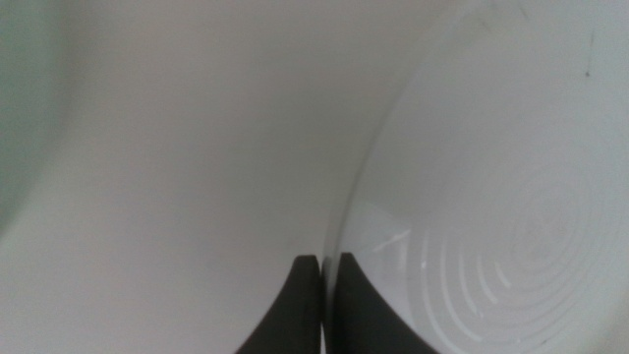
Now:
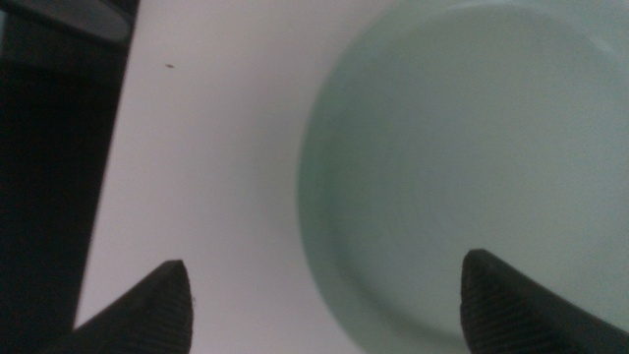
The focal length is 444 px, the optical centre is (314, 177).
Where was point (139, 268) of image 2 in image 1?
out of view
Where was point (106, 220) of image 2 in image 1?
out of view
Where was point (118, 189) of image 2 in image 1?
out of view
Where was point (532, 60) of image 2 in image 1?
out of view
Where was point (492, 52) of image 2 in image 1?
out of view
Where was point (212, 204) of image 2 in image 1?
out of view
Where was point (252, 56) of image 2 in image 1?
out of view
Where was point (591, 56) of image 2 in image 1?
out of view
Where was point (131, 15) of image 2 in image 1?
out of view
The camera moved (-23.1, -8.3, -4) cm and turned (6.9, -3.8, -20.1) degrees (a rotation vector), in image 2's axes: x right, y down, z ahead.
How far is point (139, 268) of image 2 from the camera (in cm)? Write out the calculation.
Match in image 1: out of view, so can't triangulate
Depth ≈ 20.9 cm
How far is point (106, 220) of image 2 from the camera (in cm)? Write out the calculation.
Match in image 1: out of view, so can't triangulate
Depth ≈ 20.7 cm
